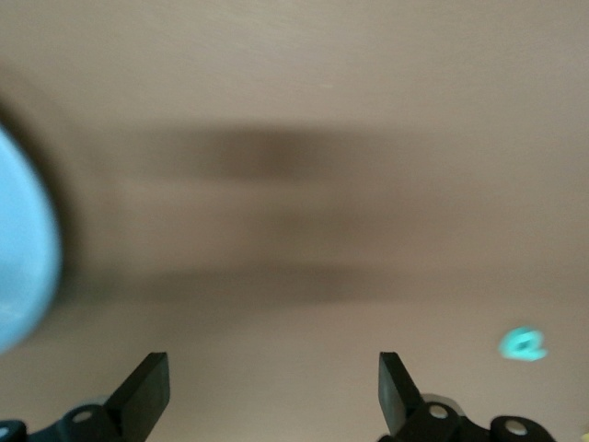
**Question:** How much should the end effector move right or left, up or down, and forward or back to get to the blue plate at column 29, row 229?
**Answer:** The fingertips need to go 14.0 centimetres left, 5.6 centimetres up and 4.0 centimetres forward.

